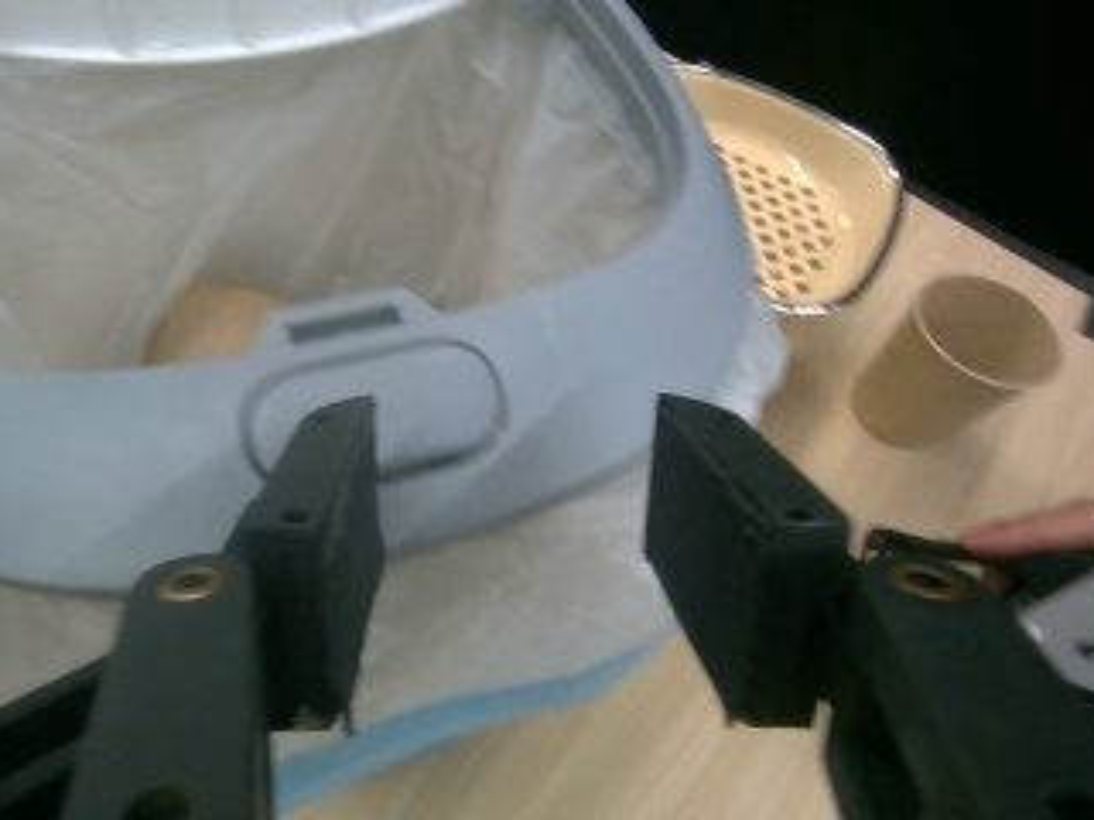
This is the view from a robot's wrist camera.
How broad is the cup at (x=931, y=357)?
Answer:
66 millimeters
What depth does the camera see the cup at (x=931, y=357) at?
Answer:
365 millimeters
